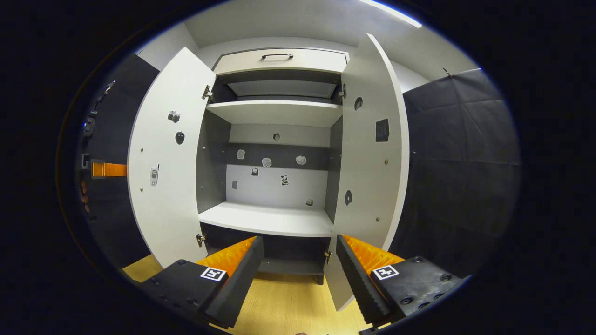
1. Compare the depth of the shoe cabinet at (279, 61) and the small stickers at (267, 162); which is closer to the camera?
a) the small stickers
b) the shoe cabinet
b) the shoe cabinet
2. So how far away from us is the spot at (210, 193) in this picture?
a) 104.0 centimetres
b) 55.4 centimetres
b) 55.4 centimetres
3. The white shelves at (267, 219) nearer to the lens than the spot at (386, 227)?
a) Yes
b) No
b) No
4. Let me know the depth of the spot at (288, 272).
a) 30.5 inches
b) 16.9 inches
b) 16.9 inches
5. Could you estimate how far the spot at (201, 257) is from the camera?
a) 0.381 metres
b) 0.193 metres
a) 0.381 metres
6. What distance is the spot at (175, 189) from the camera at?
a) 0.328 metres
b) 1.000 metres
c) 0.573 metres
a) 0.328 metres
